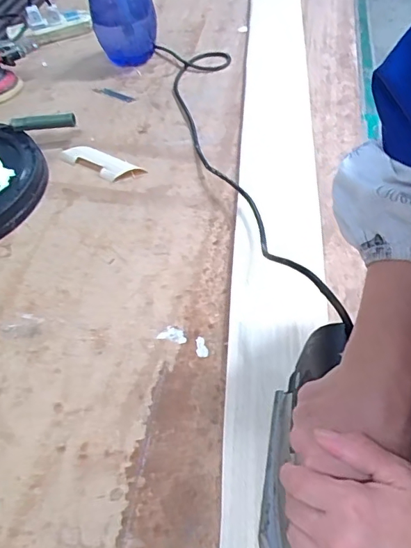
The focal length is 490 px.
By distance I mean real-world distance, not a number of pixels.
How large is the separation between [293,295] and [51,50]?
874mm

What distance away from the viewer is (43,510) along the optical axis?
0.47m

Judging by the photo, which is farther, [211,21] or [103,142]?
[211,21]

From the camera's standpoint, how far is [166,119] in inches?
34.50

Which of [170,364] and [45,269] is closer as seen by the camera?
[170,364]

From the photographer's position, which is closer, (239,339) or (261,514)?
(261,514)

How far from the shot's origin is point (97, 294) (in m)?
0.64

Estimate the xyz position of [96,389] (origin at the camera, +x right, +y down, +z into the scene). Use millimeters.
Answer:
(-121, 128, 548)

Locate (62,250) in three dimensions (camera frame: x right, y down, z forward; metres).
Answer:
(-0.202, -0.033, 0.691)

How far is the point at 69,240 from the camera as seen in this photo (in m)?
0.70

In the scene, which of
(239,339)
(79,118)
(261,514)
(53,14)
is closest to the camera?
(261,514)

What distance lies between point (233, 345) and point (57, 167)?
18.25 inches

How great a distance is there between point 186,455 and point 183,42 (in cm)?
90.9

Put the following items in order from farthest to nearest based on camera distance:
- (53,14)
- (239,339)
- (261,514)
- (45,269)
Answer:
(53,14) > (45,269) > (239,339) > (261,514)

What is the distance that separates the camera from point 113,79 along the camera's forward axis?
1.00 metres

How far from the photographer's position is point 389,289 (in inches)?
12.62

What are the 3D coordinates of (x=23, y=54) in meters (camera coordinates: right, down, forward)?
(-0.371, -0.446, 0.978)

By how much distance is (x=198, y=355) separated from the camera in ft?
1.84

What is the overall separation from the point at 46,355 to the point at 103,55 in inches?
29.50

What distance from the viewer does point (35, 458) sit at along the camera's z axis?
1.660 ft

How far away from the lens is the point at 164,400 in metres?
0.53

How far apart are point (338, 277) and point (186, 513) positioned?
1.057ft

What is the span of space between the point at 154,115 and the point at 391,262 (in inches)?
26.31
